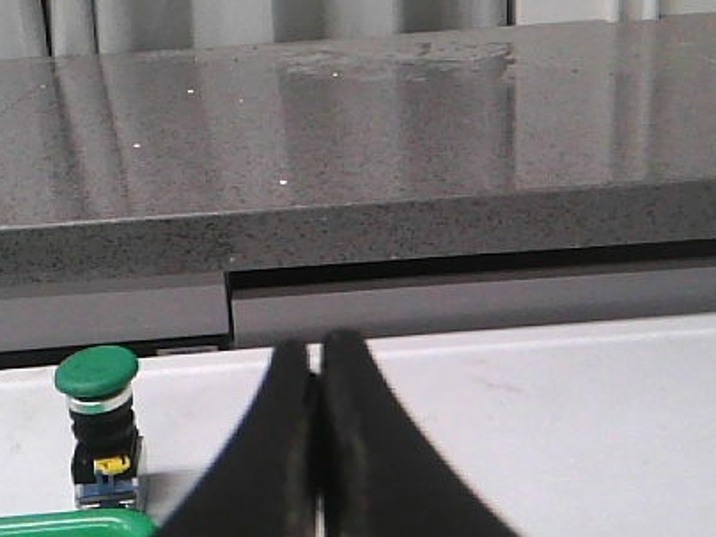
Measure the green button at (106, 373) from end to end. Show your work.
Physical size ≈ 3.7 cm
Edge pixels: (55, 373), (135, 373)
Size in the image = 135 - 55 = 80 px
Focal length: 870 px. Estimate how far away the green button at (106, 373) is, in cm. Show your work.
Depth = focal length * physical size / size in the image = 870 * 3.7 / 80 = 40.2 cm
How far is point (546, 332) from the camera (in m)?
0.557
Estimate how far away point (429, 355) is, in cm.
54.0
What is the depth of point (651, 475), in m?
0.424
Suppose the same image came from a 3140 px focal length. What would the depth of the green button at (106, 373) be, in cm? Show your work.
Depth = focal length * physical size / size in the image = 3140 * 3.7 / 80 = 145.2 cm
